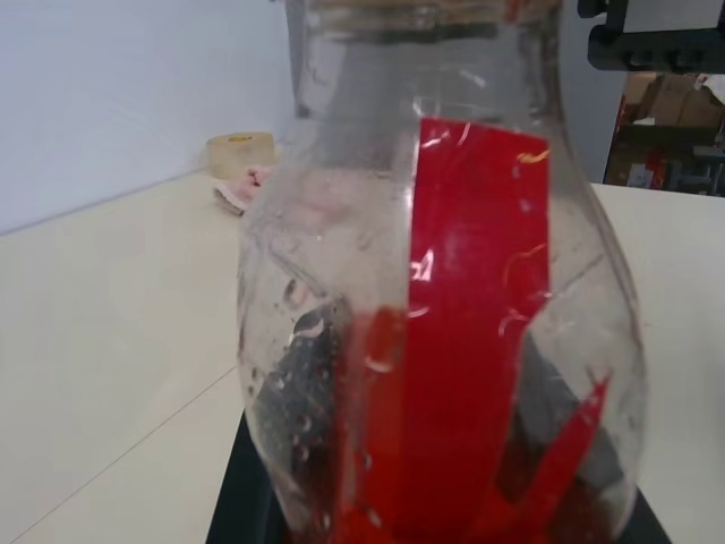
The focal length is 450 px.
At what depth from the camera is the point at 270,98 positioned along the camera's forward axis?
783 mm

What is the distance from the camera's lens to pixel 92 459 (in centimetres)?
23.1

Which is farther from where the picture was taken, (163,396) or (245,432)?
(163,396)

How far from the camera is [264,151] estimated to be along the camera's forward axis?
0.673m

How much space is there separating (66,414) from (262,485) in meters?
0.254

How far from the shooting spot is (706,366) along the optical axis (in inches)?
10.78

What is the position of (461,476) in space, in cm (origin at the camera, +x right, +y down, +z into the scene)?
(1.5, 3.0, 6.6)

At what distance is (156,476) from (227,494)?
0.186 metres

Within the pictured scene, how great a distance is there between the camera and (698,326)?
309mm

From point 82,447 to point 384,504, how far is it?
0.792 feet

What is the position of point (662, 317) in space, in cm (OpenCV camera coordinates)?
(21.6, 3.0, 31.7)

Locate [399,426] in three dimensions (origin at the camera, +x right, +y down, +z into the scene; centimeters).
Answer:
(0.6, 2.3, 6.9)

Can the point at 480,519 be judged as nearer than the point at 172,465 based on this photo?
Yes

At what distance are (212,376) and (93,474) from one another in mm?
81

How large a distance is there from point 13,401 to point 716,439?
40.0 centimetres

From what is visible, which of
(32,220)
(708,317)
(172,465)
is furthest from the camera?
(32,220)

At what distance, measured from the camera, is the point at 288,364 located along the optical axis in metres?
0.079

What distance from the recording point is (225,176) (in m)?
0.656

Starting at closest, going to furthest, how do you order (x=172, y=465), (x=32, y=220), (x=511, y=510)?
(x=511, y=510) < (x=172, y=465) < (x=32, y=220)

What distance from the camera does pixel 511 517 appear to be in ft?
0.207

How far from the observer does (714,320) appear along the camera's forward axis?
1.037ft

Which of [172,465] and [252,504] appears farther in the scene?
[172,465]

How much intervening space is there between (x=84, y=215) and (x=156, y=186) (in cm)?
11.3
